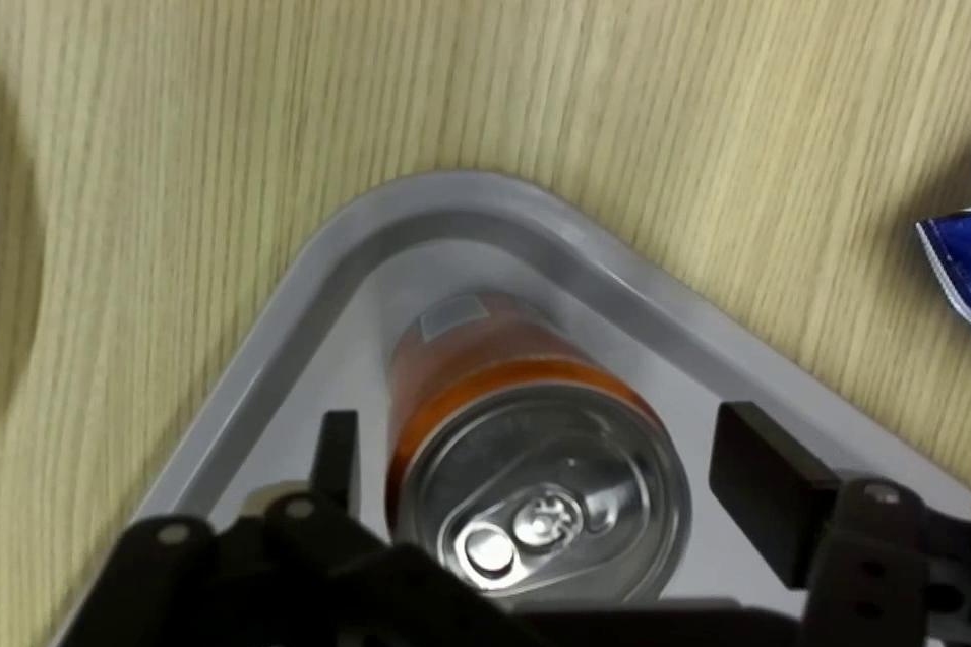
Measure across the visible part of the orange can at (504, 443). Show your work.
True size ~ 5.5 cm
Edges: (390, 439), (673, 449)
Size in the image = sqrt((673 - 390)**2 + (449 - 439)**2) = 283 px
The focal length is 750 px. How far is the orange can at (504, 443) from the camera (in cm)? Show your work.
Distance = focal length * true size / size in the image = 750 * 5.5 / 283 = 14.6 cm
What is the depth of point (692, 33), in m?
0.222
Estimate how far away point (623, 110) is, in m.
0.226
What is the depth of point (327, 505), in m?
0.120
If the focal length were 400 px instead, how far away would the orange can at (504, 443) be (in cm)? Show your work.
Distance = focal length * true size / size in the image = 400 * 5.5 / 283 = 7.8 cm
